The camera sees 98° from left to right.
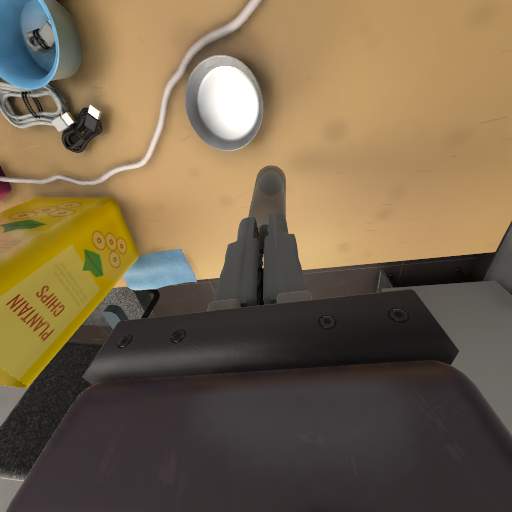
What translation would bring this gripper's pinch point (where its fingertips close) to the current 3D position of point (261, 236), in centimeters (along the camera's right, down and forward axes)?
(-0.3, 0.3, -0.8)

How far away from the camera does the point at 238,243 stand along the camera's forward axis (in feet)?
0.393

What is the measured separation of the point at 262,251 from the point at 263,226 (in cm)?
2.3

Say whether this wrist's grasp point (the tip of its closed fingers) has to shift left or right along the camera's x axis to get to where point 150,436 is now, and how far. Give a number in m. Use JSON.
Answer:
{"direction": "left", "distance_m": 0.028}

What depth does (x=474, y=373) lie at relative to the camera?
820 millimetres

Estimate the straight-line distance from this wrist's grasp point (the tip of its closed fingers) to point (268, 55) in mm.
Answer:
222

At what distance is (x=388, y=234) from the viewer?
0.357 meters

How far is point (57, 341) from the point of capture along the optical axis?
0.272m

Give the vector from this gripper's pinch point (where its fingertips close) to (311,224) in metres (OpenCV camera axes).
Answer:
(0.084, -0.035, 0.207)

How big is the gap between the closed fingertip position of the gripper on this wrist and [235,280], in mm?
65

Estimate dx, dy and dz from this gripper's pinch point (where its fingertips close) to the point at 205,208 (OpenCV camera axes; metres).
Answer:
(-0.089, -0.061, 0.207)

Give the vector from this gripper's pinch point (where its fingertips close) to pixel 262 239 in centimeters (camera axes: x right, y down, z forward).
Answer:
(-0.2, 0.5, -1.1)

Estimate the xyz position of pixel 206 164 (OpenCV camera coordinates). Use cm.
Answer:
(-7.1, -13.1, 31.8)

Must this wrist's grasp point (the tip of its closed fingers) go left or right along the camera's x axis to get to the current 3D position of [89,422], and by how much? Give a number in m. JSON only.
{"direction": "left", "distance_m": 0.044}

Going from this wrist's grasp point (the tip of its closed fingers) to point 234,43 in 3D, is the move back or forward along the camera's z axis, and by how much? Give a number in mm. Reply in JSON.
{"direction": "forward", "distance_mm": 86}

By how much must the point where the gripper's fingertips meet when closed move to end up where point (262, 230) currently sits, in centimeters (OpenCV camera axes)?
(-0.2, -0.1, -0.4)

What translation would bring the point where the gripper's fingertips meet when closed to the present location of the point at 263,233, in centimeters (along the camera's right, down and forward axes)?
(-0.1, 0.1, -0.7)

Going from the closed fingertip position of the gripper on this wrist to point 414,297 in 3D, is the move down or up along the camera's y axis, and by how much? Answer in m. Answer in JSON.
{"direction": "down", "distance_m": 0.027}
